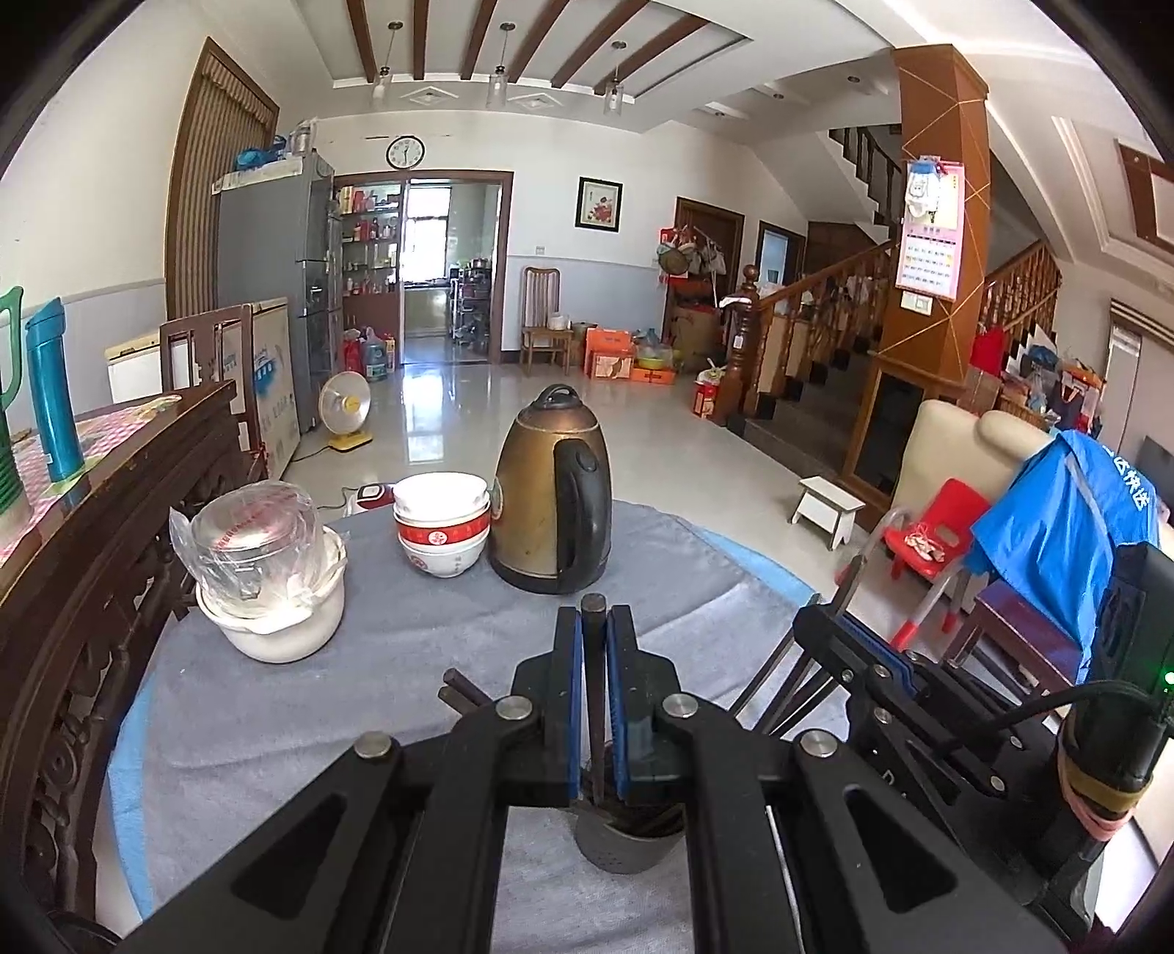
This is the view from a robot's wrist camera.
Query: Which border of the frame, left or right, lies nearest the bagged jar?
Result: left
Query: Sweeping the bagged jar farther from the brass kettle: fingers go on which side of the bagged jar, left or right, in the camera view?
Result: right
